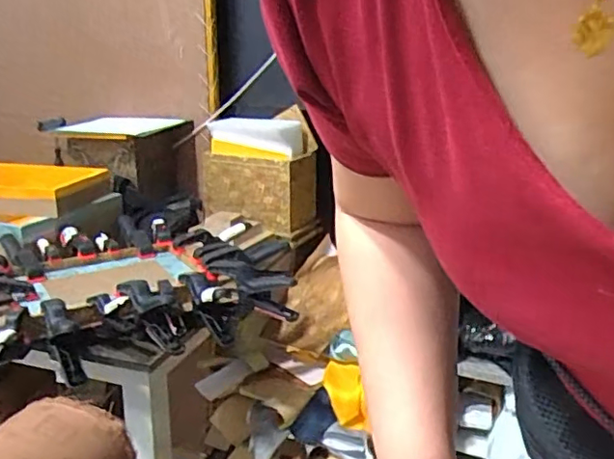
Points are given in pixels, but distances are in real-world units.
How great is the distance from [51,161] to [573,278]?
1458 mm

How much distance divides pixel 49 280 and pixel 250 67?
2.181 feet

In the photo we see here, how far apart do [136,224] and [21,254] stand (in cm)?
25.2

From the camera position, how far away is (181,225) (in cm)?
123.4

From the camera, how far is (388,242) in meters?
0.484

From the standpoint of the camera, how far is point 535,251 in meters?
0.229

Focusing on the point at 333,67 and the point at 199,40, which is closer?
the point at 333,67

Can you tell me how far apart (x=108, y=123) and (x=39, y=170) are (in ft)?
0.657

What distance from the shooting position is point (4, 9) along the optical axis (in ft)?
4.355

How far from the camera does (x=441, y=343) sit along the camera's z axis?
470 millimetres

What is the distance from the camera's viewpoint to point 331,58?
0.947ft

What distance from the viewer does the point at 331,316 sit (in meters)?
1.252

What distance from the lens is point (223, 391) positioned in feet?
4.113

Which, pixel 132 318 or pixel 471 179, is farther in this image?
pixel 132 318

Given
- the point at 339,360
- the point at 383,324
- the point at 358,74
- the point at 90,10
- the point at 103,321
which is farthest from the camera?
the point at 90,10

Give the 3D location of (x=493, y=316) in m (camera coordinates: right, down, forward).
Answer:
(0.092, 0.043, 0.292)

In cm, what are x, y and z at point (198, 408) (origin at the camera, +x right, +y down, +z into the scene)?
(-28.5, 46.9, 155.3)

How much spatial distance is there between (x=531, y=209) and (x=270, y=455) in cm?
98.3

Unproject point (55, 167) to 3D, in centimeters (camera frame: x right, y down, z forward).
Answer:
(-62.2, -15.4, 146.6)

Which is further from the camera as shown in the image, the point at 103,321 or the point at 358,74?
the point at 103,321

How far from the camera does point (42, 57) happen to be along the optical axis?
1374 mm

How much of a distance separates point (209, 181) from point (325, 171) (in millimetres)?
309

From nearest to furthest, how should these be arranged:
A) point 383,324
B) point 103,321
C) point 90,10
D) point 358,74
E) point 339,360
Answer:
1. point 358,74
2. point 383,324
3. point 103,321
4. point 339,360
5. point 90,10
